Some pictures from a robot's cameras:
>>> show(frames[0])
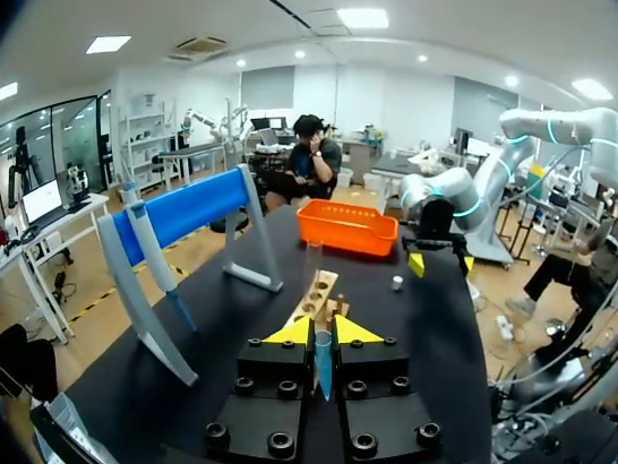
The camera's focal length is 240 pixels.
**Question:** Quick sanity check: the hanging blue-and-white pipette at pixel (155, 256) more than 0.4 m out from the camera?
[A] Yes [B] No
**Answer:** [B] No

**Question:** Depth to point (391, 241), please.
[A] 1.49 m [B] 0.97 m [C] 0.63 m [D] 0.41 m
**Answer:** [C] 0.63 m

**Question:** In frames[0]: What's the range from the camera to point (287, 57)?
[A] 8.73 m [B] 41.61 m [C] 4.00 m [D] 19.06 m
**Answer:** [C] 4.00 m

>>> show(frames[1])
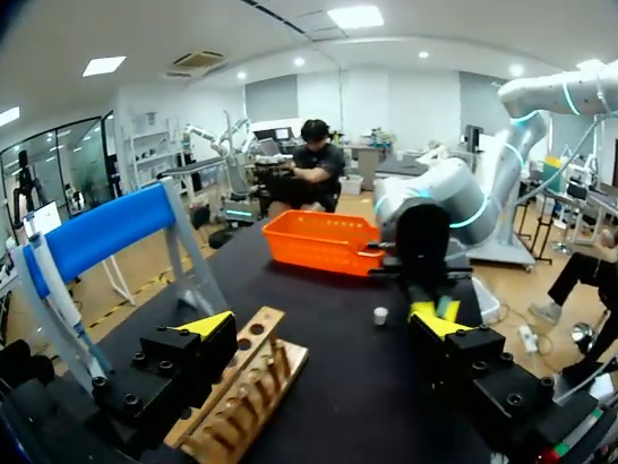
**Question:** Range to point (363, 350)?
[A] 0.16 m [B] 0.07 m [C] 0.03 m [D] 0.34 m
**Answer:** [D] 0.34 m

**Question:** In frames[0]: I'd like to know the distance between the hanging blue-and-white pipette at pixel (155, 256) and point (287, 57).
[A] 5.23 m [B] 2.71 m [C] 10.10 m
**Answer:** [A] 5.23 m

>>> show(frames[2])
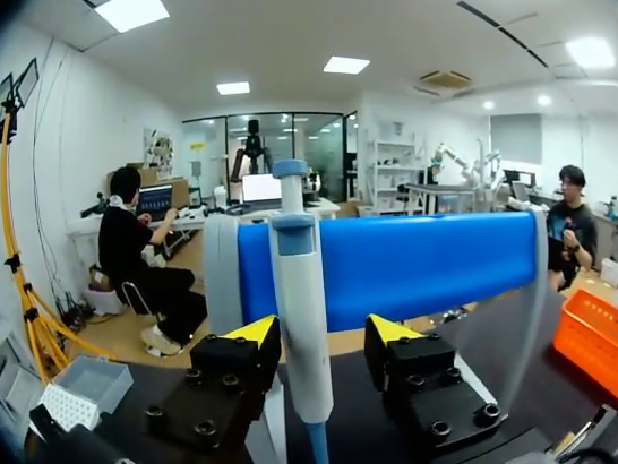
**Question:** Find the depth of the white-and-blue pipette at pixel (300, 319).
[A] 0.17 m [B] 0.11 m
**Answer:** [B] 0.11 m

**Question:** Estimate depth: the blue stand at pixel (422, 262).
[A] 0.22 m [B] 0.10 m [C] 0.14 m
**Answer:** [C] 0.14 m

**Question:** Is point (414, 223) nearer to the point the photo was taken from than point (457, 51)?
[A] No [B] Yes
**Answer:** [B] Yes

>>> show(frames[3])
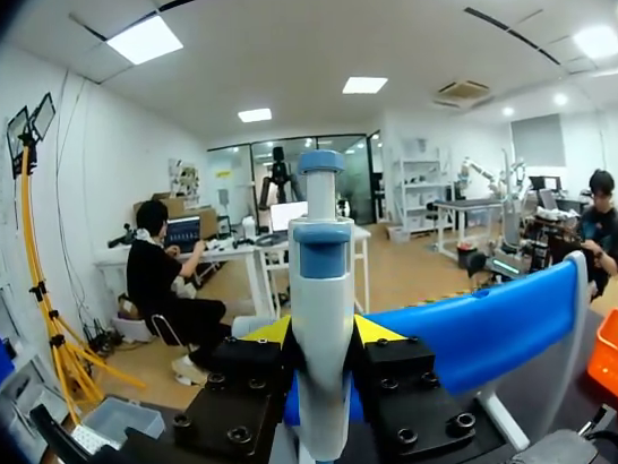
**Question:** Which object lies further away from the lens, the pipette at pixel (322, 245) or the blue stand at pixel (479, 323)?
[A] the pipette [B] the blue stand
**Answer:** [B] the blue stand

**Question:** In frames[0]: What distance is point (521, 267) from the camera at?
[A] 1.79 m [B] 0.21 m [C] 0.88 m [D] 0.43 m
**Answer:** [A] 1.79 m

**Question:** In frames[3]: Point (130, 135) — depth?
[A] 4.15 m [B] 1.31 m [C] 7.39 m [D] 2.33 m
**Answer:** [D] 2.33 m

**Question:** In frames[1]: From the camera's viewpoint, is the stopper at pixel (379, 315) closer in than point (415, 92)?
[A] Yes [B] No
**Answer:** [A] Yes

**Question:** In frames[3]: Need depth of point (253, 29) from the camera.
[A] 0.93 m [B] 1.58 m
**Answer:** [B] 1.58 m

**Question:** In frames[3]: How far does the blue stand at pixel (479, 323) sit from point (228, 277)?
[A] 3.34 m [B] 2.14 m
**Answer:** [A] 3.34 m

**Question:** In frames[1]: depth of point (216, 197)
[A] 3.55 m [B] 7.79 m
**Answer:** [A] 3.55 m

